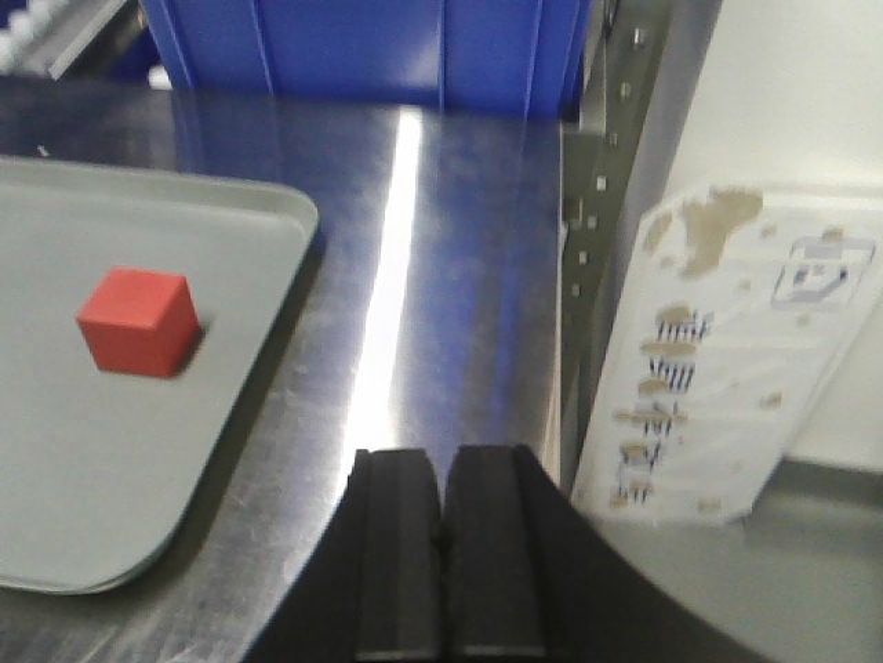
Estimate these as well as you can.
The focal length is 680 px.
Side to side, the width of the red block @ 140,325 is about 2 inches.
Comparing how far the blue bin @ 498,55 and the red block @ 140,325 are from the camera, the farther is the blue bin.
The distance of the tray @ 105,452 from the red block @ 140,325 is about 2 inches.
